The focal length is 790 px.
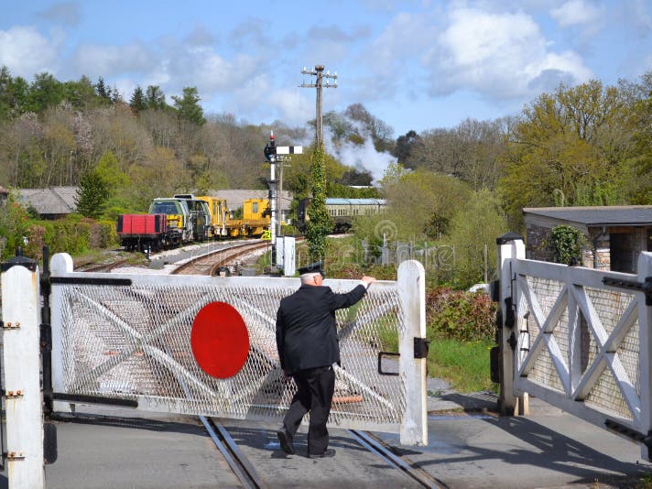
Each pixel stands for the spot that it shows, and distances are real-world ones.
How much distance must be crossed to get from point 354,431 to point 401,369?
4.62 ft

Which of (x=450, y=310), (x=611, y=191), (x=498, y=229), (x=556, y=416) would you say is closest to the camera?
(x=556, y=416)

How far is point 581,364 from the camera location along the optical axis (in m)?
6.45

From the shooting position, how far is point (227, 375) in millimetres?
6995

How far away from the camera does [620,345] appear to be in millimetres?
5863

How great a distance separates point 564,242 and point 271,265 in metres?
11.2

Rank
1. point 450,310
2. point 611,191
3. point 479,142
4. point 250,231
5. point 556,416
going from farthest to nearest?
point 479,142, point 250,231, point 611,191, point 450,310, point 556,416

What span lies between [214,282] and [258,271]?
72.2 ft

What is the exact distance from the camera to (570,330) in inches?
253

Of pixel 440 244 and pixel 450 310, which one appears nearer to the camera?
pixel 450 310

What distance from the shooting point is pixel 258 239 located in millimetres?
56173

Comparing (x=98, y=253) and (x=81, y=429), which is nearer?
(x=81, y=429)

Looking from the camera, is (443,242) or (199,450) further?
(443,242)

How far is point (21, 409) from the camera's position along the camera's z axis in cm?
561

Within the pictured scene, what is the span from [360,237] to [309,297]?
1057 inches

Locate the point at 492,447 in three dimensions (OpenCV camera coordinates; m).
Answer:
(1.43, 1.74, 6.78)

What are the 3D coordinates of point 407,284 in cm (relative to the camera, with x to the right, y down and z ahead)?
(64, 32, 629)

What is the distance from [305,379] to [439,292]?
32.6 feet

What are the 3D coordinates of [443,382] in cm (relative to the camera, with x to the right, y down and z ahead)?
(146, 171, 981)

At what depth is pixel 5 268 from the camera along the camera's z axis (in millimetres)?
5629

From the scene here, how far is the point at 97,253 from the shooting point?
37601mm

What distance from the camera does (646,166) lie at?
41.9 m

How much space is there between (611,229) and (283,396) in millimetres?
16788
